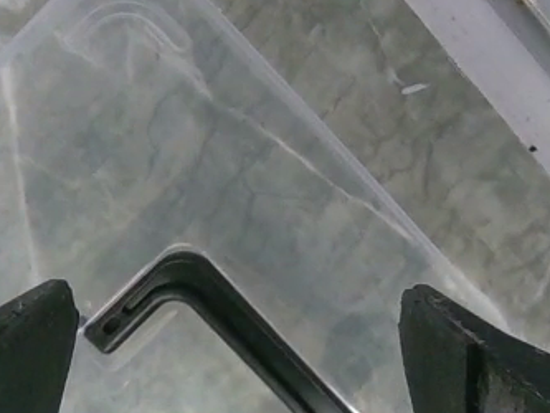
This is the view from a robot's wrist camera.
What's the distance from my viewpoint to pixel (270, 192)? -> roughly 0.191 metres
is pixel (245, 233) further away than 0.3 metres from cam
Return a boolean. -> false
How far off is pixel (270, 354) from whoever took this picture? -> roughly 0.175 metres
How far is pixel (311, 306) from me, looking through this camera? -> roughly 0.196 metres
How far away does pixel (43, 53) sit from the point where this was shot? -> roughly 0.189 metres
